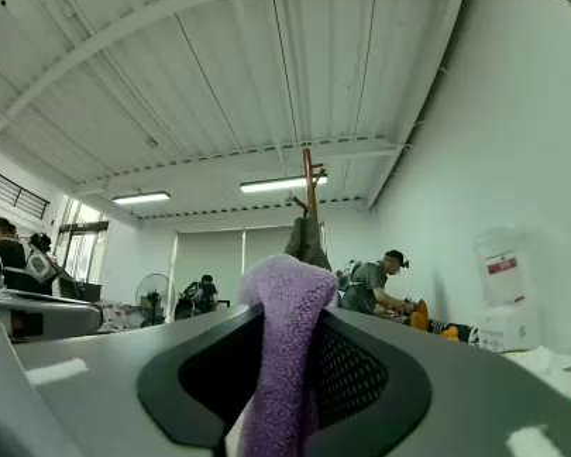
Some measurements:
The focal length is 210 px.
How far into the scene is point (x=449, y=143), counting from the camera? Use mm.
1539 mm
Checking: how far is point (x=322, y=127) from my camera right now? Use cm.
225.4 cm
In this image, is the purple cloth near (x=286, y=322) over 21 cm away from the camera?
Nope
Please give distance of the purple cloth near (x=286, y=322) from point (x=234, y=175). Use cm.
326.3 cm
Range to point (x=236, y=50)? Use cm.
133.8 cm
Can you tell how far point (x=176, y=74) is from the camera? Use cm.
148.8 cm
